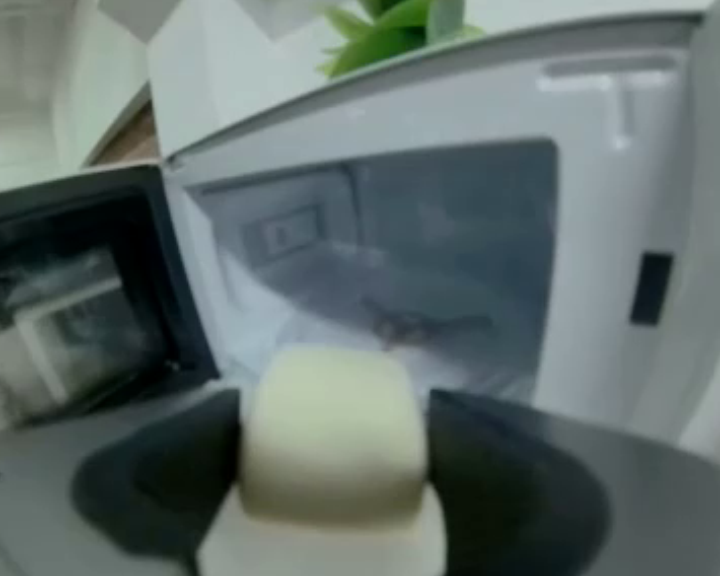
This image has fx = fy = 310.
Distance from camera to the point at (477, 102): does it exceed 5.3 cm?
yes

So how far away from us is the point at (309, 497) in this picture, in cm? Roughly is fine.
Around 8 cm.

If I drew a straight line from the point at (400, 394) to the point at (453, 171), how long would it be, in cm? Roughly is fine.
It's about 32 cm.

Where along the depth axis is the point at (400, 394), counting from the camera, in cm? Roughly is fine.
It's 9 cm away.

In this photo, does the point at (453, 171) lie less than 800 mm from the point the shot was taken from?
yes

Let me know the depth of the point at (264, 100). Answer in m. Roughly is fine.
0.64 m.

